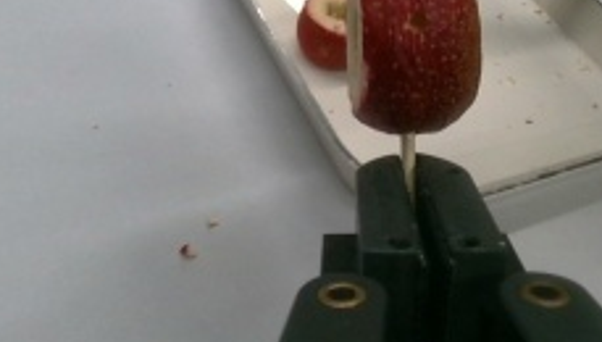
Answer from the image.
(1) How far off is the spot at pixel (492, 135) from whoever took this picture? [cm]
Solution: 19.1 centimetres
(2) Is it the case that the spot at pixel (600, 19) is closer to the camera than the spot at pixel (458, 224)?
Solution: no
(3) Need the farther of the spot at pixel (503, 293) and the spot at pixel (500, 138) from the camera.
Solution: the spot at pixel (500, 138)
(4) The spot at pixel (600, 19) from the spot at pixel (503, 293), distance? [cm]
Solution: 21.1 centimetres
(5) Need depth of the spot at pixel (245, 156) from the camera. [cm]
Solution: 16.9 centimetres
